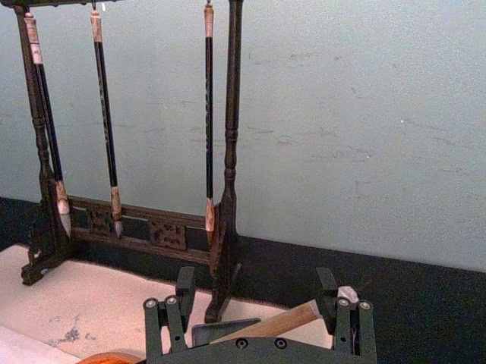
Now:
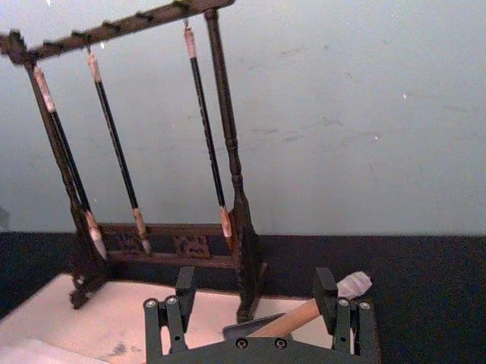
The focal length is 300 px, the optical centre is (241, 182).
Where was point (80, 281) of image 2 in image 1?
[37, 256]
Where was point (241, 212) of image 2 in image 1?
[228, 208]
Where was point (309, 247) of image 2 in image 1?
[284, 254]
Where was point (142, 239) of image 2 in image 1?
[115, 220]
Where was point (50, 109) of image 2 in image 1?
[36, 61]
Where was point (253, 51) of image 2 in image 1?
[262, 47]
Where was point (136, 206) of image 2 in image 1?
[115, 184]
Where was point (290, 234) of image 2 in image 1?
[265, 238]
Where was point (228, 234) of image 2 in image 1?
[210, 229]
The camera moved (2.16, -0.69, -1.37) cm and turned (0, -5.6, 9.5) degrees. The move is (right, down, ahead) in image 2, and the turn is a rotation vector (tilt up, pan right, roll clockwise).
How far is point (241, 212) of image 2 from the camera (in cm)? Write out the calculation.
Same point in image 1: (228, 208)
Lens distortion: small
Corrected for the turn = (228, 208) rotated by (0, 5.6, -9.5) degrees = (262, 207)
Shift in x = 262 - 241 = 21 px
Pixels from centre = 262 - 241 = 21 px
Depth = (focal length * move right - pixels from centre * move ahead) / shift = (300 * 2.16 - 21 * (-1.37)) / 21 = (648 - (-28.77)) / 21 = 676.77 / 21 = 32.2 cm
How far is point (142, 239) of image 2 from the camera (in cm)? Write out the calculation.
Same point in image 1: (115, 220)
Lens distortion: small
Corrected for the turn = (115, 220) rotated by (0, 5.6, -9.5) degrees = (156, 236)
Shift in x = 156 - 142 = 14 px
Pixels from centre = 156 - 241 = -85 px
Depth = (focal length * move right - pixels from centre * move ahead) / shift = (300 * 2.16 - (-85) * (-1.37)) / 14 = (648 - 116.45) / 14 = 531.55 / 14 = 38.0 cm
